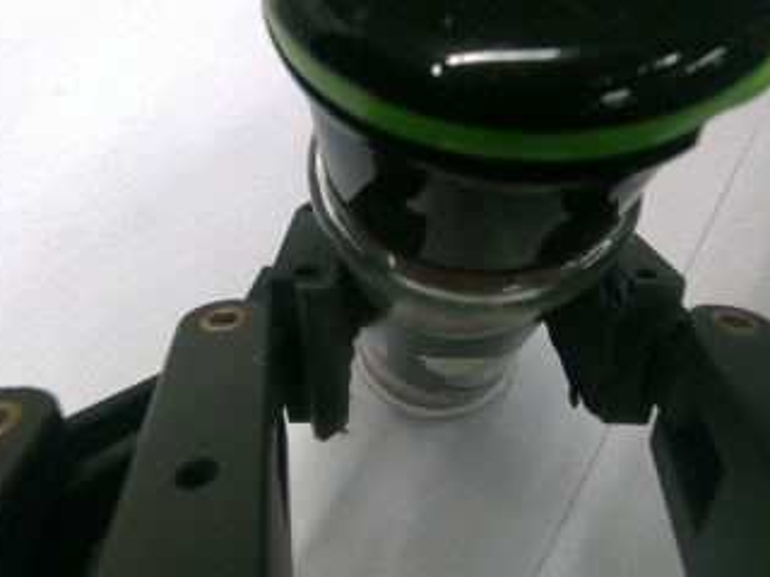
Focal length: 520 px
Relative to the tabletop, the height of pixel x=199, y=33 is 0.0 centimetres.
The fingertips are 3.5 centimetres off the tabletop.
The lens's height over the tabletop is 13.1 centimetres.
